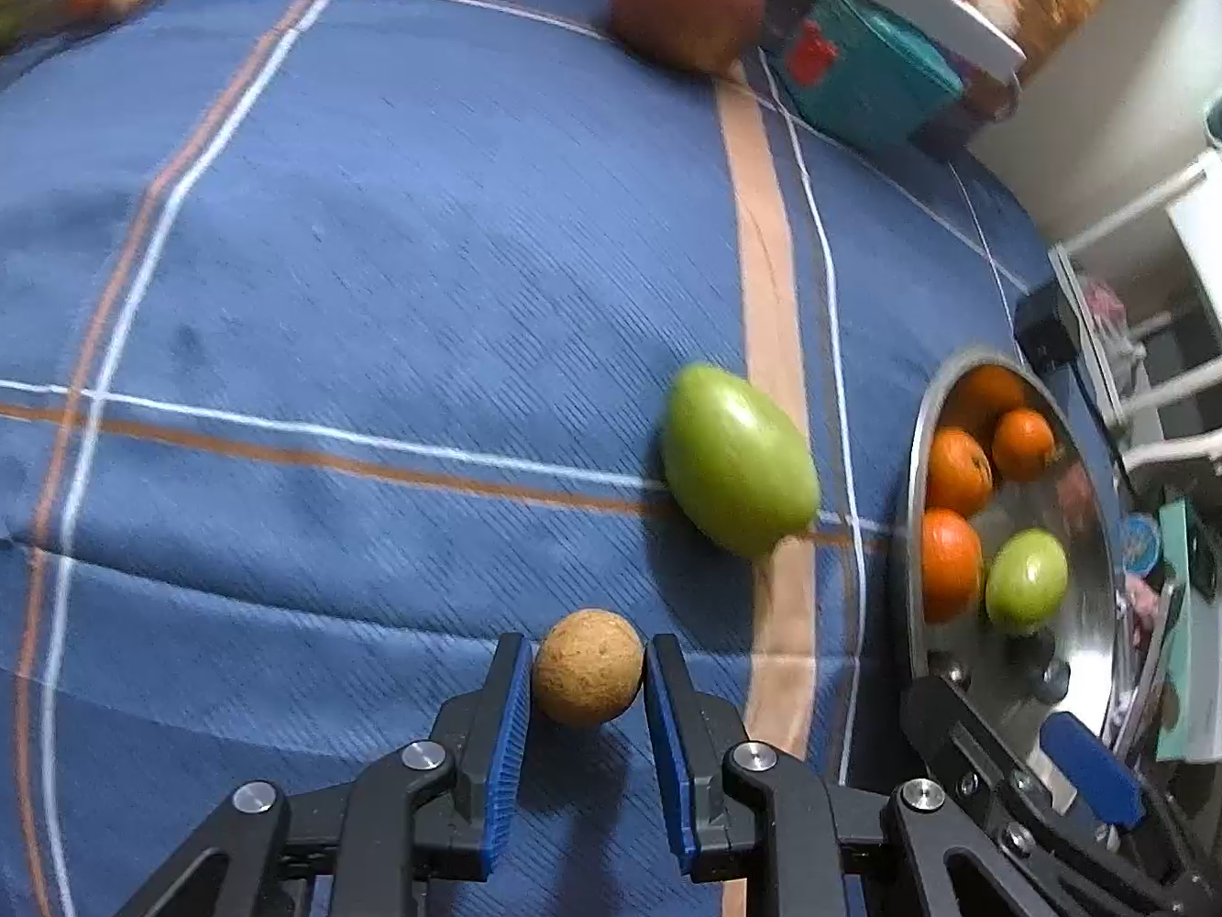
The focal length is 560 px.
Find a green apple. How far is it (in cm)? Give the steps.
Location: (736, 461)
Edges: (674, 379), (787, 534)
Span in pixels = sqrt((787 - 674)^2 + (534 - 379)^2) = 192 px
Actual span ≈ 5.0 cm
Depth = focal length * actual span / span in pixels = 560 * 5.0 / 192 = 14.6 cm
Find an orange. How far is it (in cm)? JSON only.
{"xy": [950, 544], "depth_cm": 15.7}
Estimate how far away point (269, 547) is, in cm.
11.8
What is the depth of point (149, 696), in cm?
9.9
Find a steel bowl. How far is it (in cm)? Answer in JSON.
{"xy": [996, 668], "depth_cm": 20.2}
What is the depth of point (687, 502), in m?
0.143
